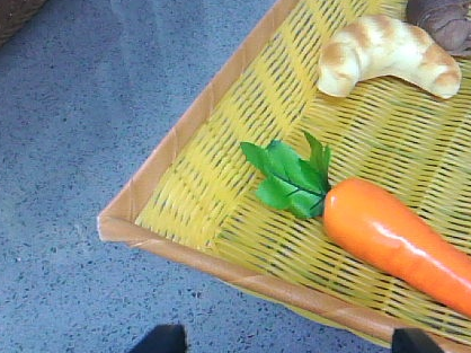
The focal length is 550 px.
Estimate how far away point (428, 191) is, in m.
0.37
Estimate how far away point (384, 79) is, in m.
0.43
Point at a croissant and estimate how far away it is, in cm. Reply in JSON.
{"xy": [375, 46], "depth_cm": 39.5}
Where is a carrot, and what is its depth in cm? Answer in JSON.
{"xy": [365, 219], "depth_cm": 31.1}
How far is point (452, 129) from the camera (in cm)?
40.1
